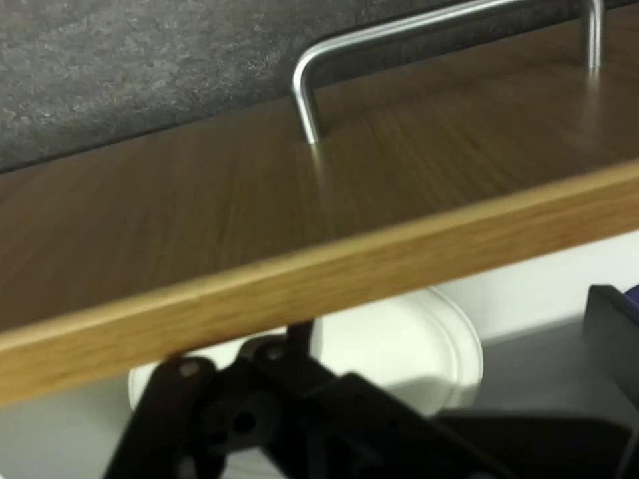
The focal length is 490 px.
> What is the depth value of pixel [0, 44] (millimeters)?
860 millimeters
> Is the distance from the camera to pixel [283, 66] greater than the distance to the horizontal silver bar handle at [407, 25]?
yes
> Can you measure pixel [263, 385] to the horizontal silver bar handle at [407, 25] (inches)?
4.6 inches
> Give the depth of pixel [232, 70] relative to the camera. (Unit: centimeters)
90.5 centimeters
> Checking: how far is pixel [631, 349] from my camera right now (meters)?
0.126 meters
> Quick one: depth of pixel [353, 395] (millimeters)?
92 millimeters
